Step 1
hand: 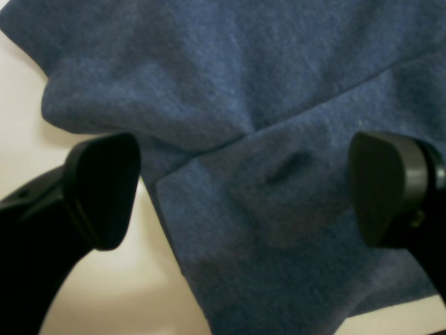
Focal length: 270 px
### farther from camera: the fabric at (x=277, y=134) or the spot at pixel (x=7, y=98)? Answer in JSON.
{"result": "spot at pixel (x=7, y=98)"}

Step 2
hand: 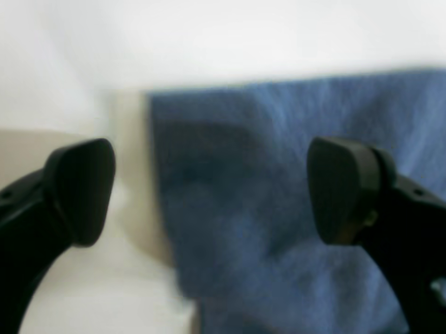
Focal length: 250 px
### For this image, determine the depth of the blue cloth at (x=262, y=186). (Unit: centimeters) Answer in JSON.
{"result_cm": 14.4}

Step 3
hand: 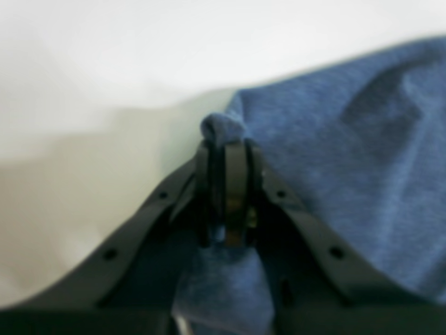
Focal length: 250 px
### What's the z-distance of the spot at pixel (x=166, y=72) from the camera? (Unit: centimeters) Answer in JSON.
{"result_cm": 13.0}

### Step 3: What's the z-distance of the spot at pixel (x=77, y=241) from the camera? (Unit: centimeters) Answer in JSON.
{"result_cm": 13.1}

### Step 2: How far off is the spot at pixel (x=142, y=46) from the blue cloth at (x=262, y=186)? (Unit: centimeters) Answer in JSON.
{"result_cm": 10.2}

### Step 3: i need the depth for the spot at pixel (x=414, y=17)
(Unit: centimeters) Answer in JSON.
{"result_cm": 14.2}

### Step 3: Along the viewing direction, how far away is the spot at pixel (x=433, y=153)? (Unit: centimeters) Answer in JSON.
{"result_cm": 13.7}

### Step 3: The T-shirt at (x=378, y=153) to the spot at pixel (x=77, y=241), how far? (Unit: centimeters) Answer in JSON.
{"result_cm": 16.4}

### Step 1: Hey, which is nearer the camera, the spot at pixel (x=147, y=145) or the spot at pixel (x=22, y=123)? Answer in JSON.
{"result": "spot at pixel (x=147, y=145)"}

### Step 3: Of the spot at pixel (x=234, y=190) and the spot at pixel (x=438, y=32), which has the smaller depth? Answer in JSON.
{"result": "spot at pixel (x=234, y=190)"}

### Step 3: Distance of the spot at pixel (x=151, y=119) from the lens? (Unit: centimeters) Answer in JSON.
{"result_cm": 13.1}

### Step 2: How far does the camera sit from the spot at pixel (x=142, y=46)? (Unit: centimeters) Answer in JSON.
{"result_cm": 13.7}

